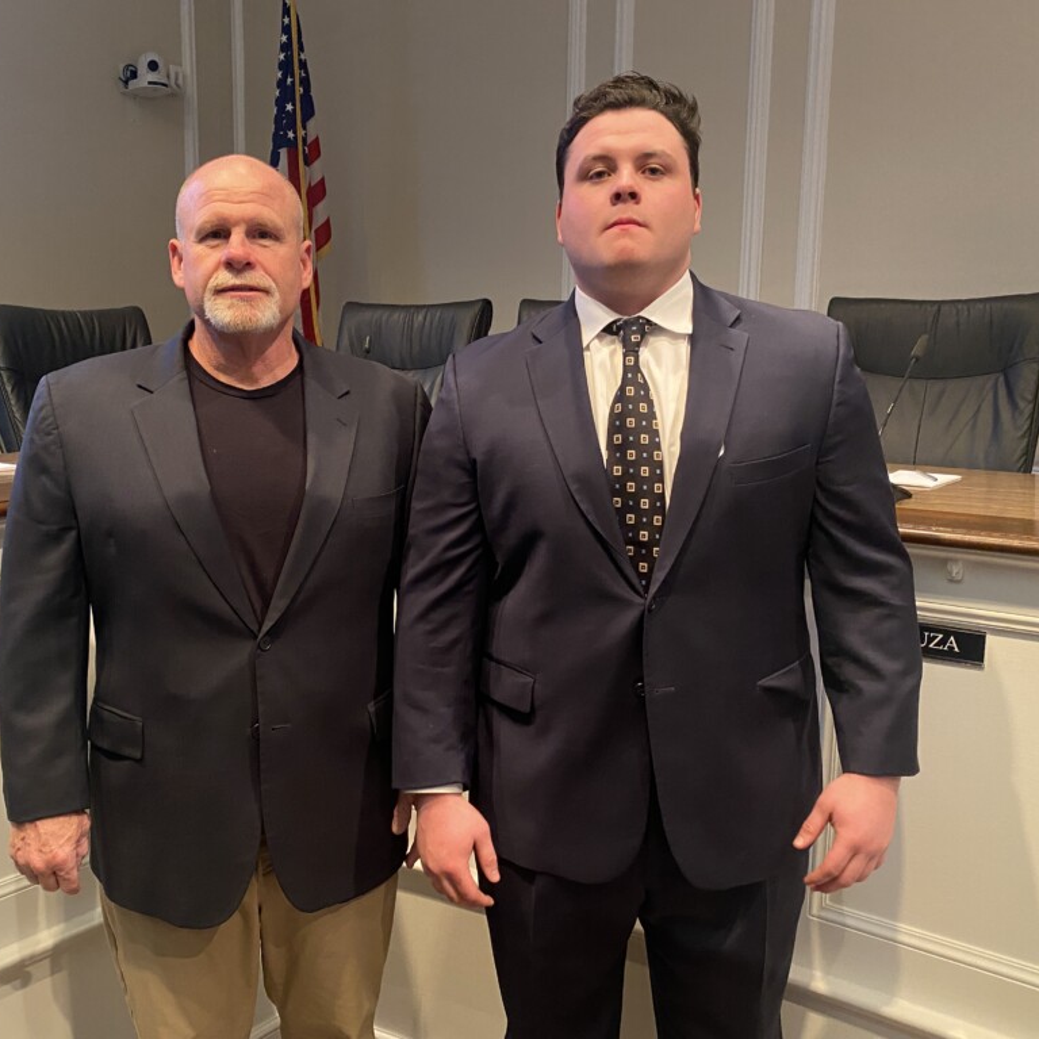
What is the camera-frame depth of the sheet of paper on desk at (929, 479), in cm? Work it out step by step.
Edge pixels: (888, 474), (960, 480)
Real size parallel to the image plane ≈ 13.3 cm
Apparent size = √((960 - 888)² + (480 - 474)²) = 72 px
Focal length ≈ 1040 px
Depth = focal length · real size / apparent size = 1040 · 13.3 / 72 = 192.1 cm
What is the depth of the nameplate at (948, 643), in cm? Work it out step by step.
Edge pixels: (919, 640), (985, 650)
Real size parallel to the image plane ≈ 8.9 cm
Apparent size = √((985 - 919)² + (650 - 640)²) = 67 px
Depth = focal length · real size / apparent size = 1040 · 8.9 / 67 = 138.1 cm
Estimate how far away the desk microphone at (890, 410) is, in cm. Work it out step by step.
Edge pixels: (919, 336), (900, 501)
Real size parallel to the image plane ≈ 26.2 cm
Apparent size = √((919 - 900)² + (501 - 336)²) = 166 px
Depth = focal length · real size / apparent size = 1040 · 26.2 / 166 = 164.1 cm
